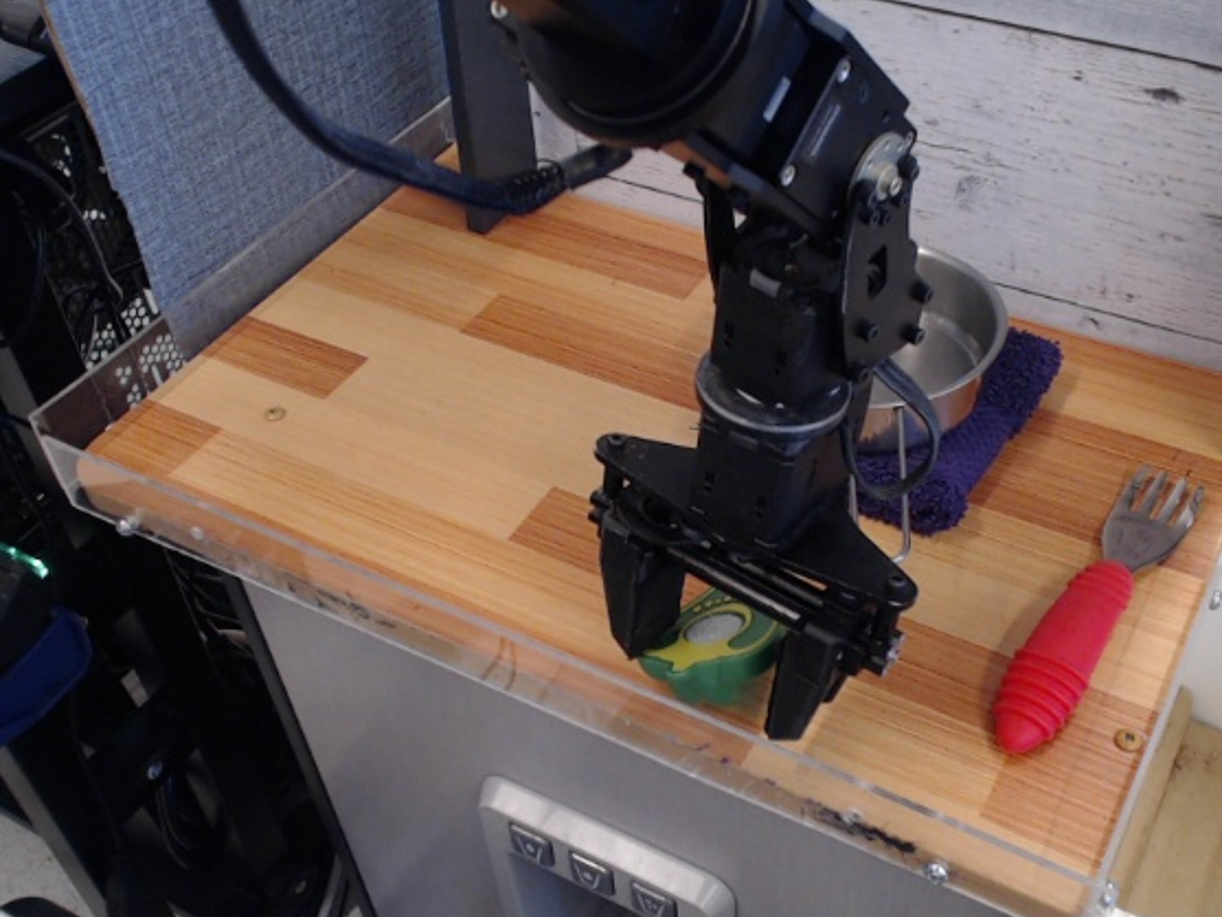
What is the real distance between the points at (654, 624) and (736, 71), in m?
0.229
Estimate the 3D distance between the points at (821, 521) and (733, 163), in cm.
13.7
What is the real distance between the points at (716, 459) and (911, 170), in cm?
9.4
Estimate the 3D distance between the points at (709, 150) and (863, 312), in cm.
7.6
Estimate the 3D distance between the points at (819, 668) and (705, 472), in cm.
6.2
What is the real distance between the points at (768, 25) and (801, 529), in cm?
17.3
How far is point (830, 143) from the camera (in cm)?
26.8
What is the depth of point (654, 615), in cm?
41.7
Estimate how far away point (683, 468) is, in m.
0.382
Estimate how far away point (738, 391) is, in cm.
33.6
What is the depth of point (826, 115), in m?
0.262
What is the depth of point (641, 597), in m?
0.402
